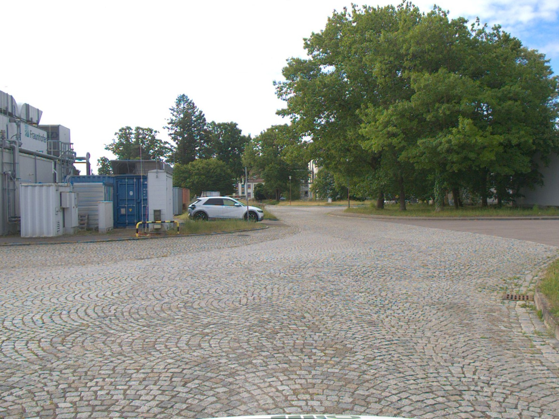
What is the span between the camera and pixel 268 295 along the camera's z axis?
9207 millimetres

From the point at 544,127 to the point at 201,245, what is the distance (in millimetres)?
31043

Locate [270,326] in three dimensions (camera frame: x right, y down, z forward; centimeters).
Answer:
(-12, 139, 705)

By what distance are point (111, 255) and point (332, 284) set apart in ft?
32.5

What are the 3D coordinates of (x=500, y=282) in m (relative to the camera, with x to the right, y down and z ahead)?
(4.35, 1.37, 11.06)

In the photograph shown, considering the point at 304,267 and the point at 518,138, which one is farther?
the point at 518,138

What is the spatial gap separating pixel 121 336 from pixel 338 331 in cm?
251

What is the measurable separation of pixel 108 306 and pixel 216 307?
1560 millimetres

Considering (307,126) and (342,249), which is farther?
(307,126)

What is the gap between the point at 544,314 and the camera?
25.1ft

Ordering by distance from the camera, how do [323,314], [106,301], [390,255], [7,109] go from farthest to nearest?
[7,109] → [390,255] → [106,301] → [323,314]

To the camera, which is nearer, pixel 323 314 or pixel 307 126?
pixel 323 314

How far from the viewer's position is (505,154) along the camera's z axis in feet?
126

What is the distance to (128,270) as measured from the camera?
12533 millimetres

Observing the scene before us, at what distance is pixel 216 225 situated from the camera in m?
27.3

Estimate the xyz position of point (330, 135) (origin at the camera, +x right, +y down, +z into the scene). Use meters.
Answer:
(4.16, -5.71, 45.76)

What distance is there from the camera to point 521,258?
1437 centimetres

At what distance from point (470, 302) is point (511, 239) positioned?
11.5 m

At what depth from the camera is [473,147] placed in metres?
37.9

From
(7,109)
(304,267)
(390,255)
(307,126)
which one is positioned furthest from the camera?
(307,126)

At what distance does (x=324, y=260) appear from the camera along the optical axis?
46.0 ft

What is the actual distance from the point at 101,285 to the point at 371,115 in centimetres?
3219

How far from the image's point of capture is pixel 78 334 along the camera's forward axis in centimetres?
660
